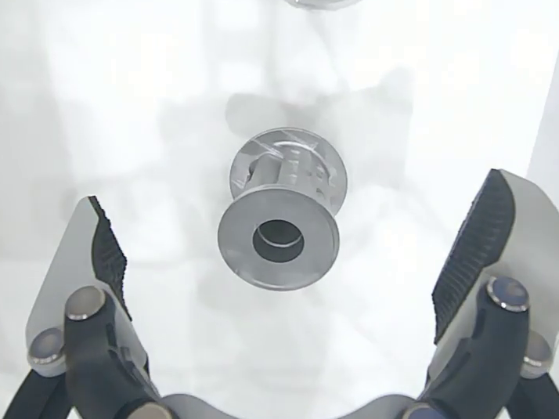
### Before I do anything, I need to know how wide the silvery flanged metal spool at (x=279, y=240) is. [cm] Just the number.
3.7

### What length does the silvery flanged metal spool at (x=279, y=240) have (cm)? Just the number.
7.3

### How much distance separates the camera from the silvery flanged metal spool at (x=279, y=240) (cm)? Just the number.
14.7

